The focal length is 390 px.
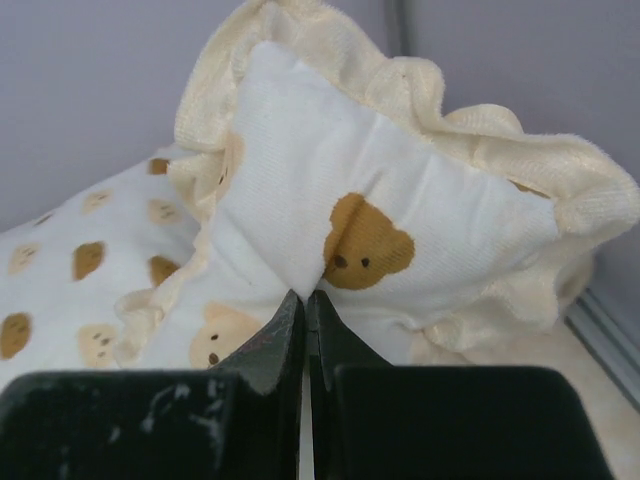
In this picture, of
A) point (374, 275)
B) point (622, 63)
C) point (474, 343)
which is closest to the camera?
point (374, 275)

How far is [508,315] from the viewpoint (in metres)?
0.16

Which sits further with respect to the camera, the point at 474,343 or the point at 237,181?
the point at 474,343

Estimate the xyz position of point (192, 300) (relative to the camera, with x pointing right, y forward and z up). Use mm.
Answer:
(-53, 161, -24)

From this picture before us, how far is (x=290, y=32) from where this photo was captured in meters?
0.18

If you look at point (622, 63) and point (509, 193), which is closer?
point (509, 193)

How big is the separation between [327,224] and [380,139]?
0.04 meters

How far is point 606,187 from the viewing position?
14.0 cm

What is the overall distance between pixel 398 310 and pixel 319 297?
3.8 centimetres

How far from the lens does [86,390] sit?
3.2 centimetres

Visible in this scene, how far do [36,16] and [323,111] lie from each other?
50.8 centimetres

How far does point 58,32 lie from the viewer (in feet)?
1.56

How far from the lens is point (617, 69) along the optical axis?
287mm

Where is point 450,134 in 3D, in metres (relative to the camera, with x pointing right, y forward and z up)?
(0.054, 0.162, 0.045)

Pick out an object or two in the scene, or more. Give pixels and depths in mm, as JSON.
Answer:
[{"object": "small frilled pillow", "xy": [400, 230], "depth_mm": 136}]

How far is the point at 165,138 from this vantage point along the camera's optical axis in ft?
2.08

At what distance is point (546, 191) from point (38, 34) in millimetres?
584

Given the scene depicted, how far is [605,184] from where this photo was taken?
0.459 feet
